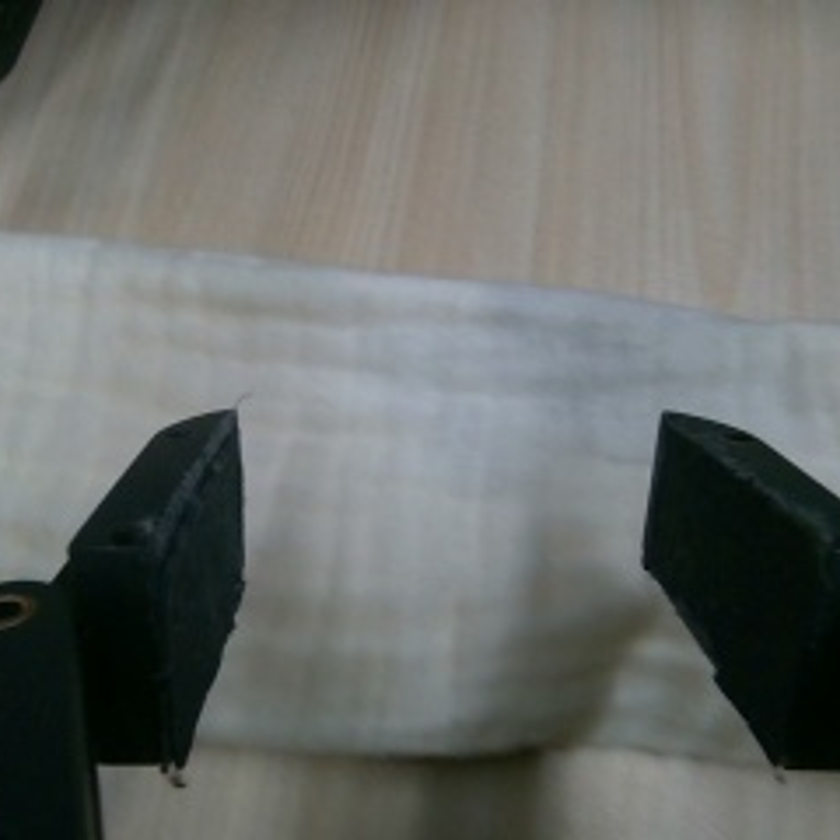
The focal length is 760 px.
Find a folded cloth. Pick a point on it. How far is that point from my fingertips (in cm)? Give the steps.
Where the fingertips would meet: at (450, 463), depth ≈ 11.2 cm
Folded cloth: at (341, 509), depth ≈ 13.6 cm
Ahead = object depth − fingertip depth = 13.6 − 11.2 = 2.4 cm
Right of the fingertips ≈ -1.7 cm
Down from the fingertips ≈ 1.0 cm
Distance = √(ahead² + right² + down²) = √(2.4² + (-1.7)² + 1.0²) = 3.1 cm
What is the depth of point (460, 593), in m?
0.130
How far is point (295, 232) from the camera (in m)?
0.161
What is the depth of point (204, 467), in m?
0.084
